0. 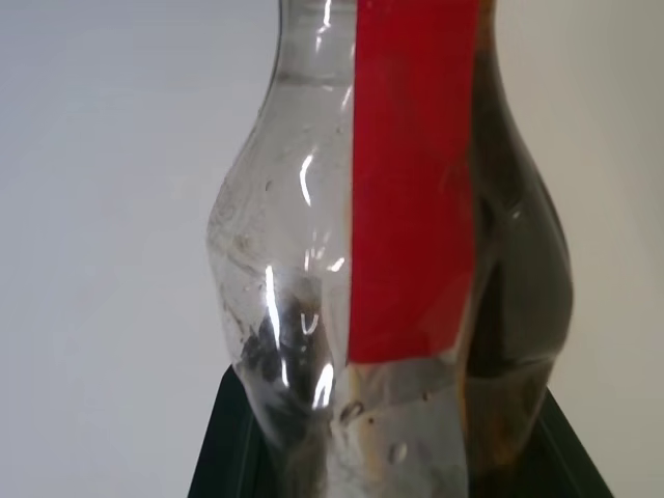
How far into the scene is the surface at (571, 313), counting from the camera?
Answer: ~8 inches.
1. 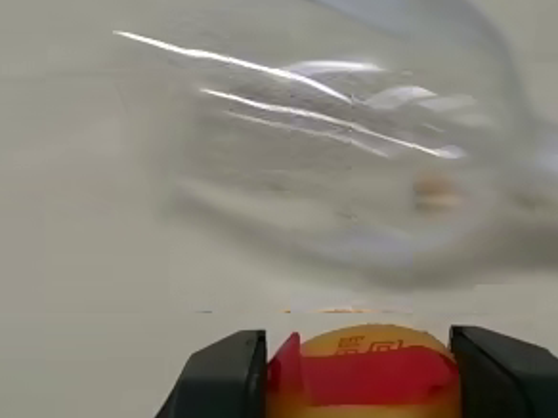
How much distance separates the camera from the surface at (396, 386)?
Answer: ~3 inches.
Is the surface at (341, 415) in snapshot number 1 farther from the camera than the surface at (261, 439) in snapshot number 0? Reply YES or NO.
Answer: YES.
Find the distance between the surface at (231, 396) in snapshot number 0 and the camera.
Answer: ~3 inches.
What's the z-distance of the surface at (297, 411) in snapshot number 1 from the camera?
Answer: ~3 inches.
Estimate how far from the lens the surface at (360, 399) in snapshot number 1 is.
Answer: ~3 inches.
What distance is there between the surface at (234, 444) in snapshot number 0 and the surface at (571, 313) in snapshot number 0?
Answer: ~8 inches.
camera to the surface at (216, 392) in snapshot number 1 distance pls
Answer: ~3 inches.
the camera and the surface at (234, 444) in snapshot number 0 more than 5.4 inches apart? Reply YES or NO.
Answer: NO.
